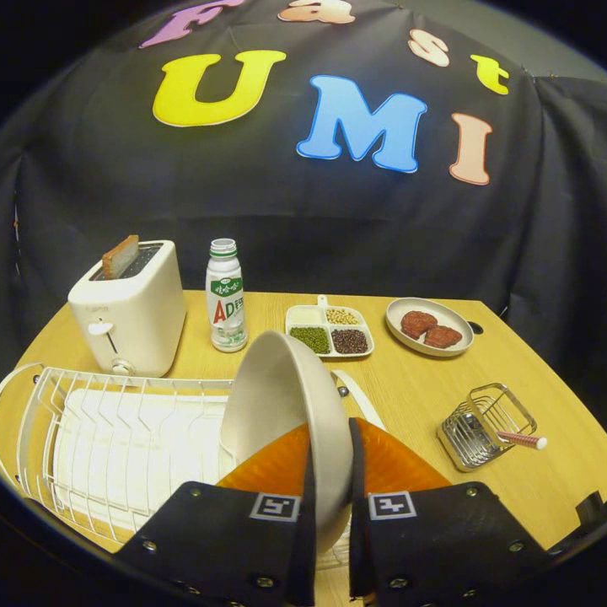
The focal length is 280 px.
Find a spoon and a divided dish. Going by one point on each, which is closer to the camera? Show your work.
Spoon: pixel (523, 439), depth ≈ 20.0 cm
Divided dish: pixel (330, 329), depth ≈ 49.0 cm
Compare the depths: 20.0 < 49.0
Closer to the camera: spoon
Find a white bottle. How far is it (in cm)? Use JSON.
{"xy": [226, 295], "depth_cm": 34.3}
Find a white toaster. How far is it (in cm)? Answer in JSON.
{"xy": [133, 313], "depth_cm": 25.1}
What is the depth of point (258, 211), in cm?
61.5
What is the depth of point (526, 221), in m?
0.82
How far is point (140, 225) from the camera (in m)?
0.52
